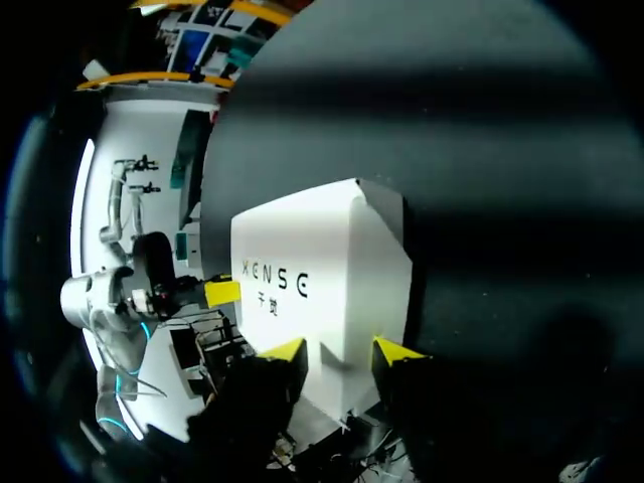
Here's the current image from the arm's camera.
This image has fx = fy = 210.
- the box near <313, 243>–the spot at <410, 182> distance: 0.070 m
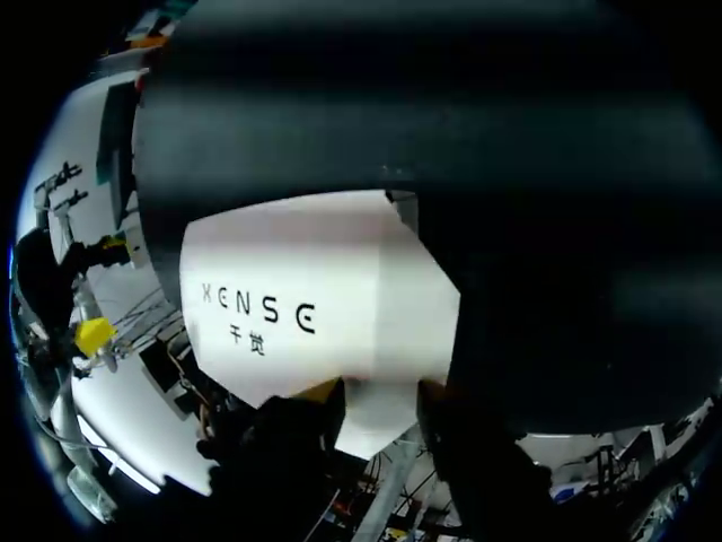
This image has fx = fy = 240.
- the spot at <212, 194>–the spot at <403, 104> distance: 0.206 m
